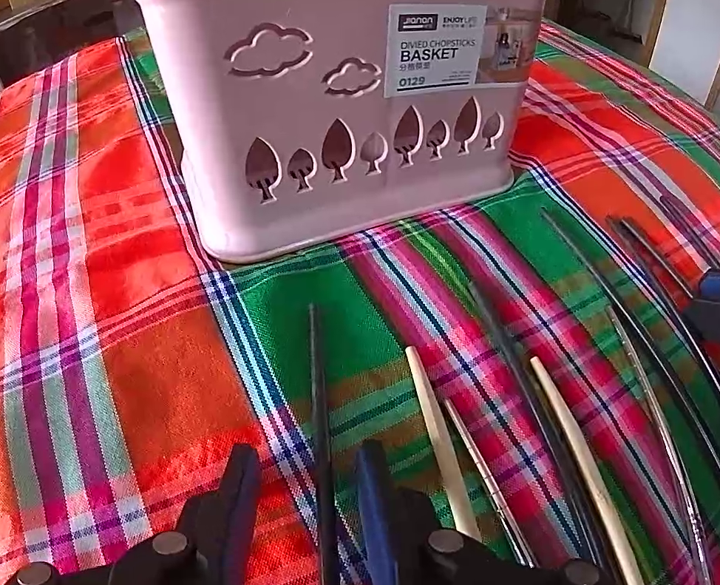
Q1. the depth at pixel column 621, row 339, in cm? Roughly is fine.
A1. Approx. 15 cm.

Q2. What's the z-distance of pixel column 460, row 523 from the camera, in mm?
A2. Approx. 109 mm.

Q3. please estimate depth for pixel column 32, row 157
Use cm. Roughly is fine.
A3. Approx. 23 cm.

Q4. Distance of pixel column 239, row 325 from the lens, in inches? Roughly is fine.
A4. Approx. 6 in.

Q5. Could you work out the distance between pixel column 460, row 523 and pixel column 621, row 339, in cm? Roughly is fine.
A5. Approx. 9 cm.

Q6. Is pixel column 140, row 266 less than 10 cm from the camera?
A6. No.

